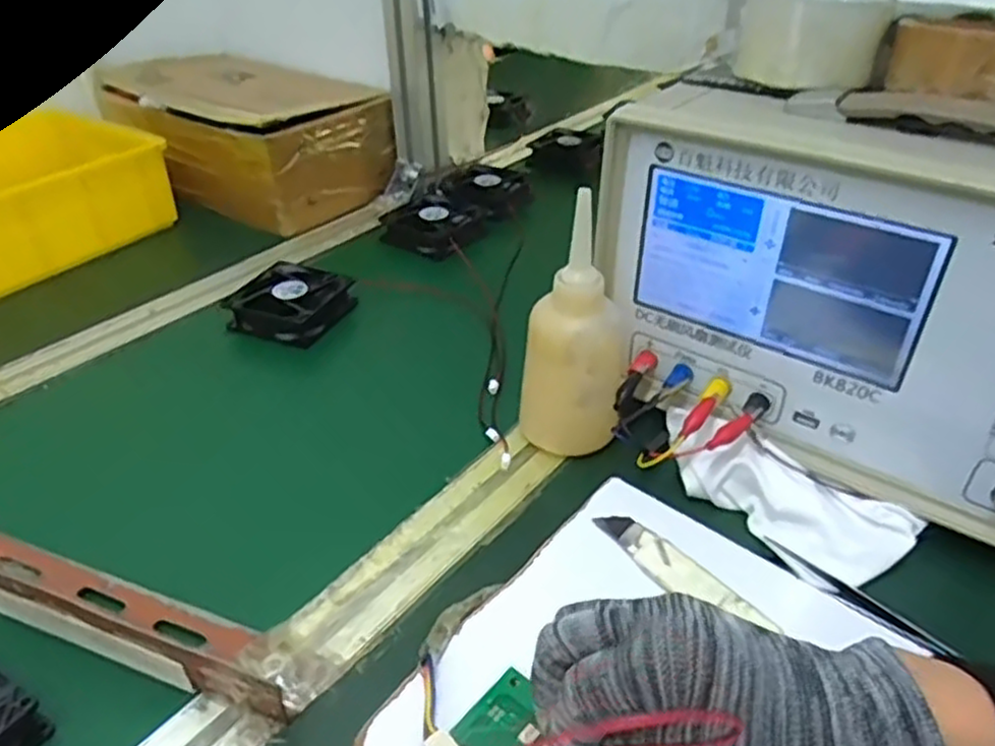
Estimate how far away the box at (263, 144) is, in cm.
80.5
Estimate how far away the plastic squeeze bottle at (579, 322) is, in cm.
45.2
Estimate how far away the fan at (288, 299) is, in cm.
61.2
